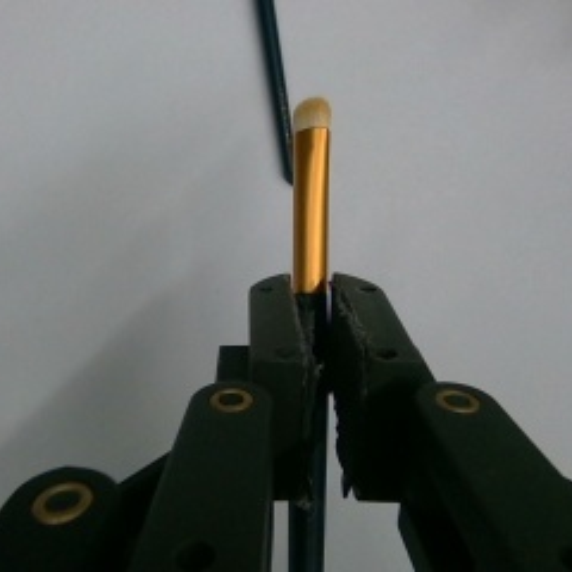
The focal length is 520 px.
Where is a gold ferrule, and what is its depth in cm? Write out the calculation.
Position in the image: (311, 146)
Edges: (311, 129), (311, 291)
Size in pixels = 291 - 129 = 162 px
Physical size ≈ 2.8 cm
Depth = focal length · physical size / size in pixels = 520 · 2.8 / 162 = 9.0 cm
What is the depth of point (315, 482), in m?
0.087
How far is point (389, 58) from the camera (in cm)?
22.0
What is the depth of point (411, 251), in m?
0.192
